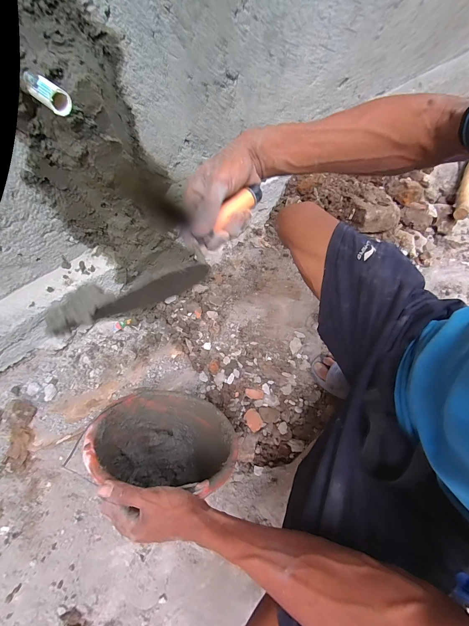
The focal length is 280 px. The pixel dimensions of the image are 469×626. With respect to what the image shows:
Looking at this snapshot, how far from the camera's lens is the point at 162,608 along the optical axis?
0.51m

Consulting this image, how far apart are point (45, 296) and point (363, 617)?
2.178ft

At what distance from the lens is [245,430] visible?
65.8 cm

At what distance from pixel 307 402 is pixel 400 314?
33.3 centimetres

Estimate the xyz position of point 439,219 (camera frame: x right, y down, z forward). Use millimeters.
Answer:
(665, -304, 901)

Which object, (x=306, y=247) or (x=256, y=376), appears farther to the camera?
(x=256, y=376)

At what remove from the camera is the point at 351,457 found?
0.38 meters

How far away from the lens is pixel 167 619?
49.8 centimetres

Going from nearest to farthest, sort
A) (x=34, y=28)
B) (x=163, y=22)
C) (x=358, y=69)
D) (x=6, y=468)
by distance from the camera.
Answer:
1. (x=34, y=28)
2. (x=163, y=22)
3. (x=6, y=468)
4. (x=358, y=69)

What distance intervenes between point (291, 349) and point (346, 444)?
0.36 metres

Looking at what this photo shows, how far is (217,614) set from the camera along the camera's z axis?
1.650ft

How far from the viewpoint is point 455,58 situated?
103.8 centimetres

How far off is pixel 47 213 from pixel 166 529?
52.9 cm

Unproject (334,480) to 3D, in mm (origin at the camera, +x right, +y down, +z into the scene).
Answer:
(128, 216, 359)

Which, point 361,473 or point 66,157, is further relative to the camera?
point 66,157

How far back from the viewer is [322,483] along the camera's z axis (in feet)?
1.20

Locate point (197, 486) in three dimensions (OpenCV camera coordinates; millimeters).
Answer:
(-53, 245, 395)

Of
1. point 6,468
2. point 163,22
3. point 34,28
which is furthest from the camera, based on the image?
point 6,468

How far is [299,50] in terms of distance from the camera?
59.2cm

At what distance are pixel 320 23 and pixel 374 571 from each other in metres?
0.90

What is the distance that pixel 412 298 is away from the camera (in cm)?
46.9

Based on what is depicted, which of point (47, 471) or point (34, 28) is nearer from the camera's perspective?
point (34, 28)

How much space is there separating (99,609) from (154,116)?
2.938ft
